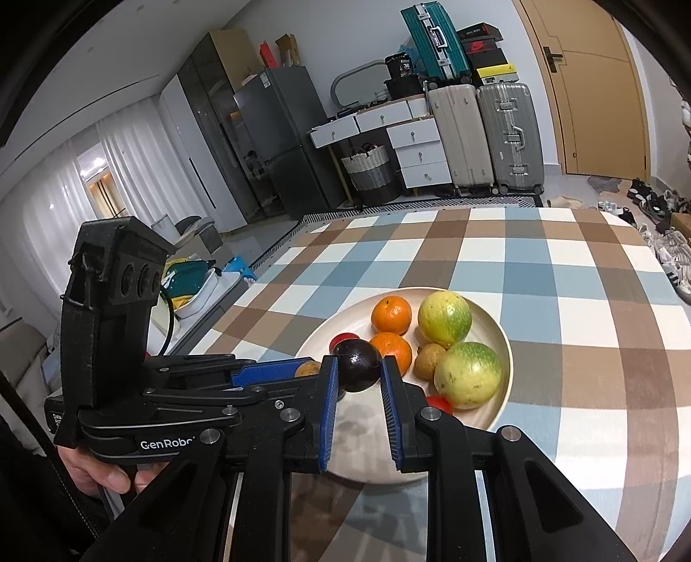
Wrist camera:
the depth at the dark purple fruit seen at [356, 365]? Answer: 12.5 cm.
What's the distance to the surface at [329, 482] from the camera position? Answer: 18.1 cm.
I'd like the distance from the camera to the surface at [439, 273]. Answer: 35.5 cm.
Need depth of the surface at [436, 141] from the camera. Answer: 160.8 cm.
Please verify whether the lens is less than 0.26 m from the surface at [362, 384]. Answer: Yes.
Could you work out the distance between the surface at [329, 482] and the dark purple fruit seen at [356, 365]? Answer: 13.4 cm.
